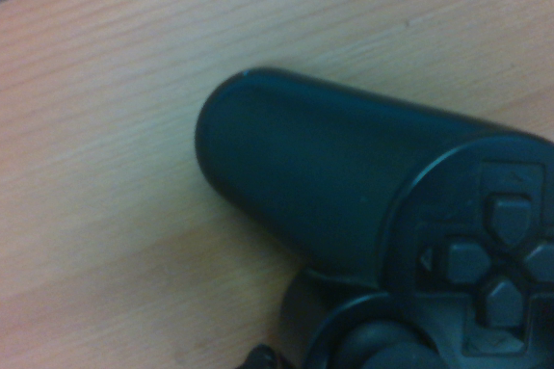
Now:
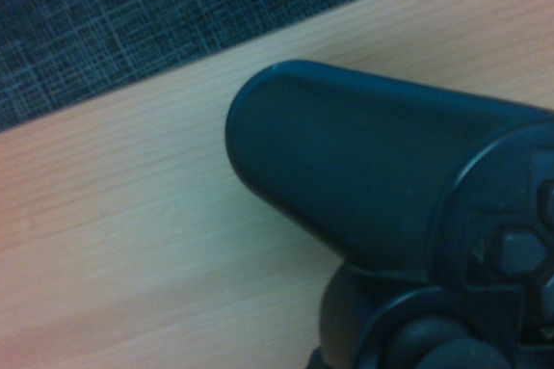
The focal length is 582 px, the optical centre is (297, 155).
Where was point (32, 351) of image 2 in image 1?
out of view
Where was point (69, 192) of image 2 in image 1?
out of view
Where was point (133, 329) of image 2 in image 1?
out of view
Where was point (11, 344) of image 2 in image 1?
out of view
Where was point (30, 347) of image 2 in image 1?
out of view
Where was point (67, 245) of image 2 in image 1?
out of view
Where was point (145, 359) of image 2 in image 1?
out of view
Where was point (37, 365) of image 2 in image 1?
out of view
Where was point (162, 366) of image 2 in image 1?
out of view
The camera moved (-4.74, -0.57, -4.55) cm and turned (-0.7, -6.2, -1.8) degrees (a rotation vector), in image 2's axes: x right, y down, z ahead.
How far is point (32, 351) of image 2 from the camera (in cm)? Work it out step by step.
Match in image 1: out of view, so can't triangulate
Depth by eye ≈ 18.1 cm
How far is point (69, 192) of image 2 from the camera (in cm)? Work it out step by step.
Match in image 1: out of view, so can't triangulate
Depth by eye ≈ 17.1 cm
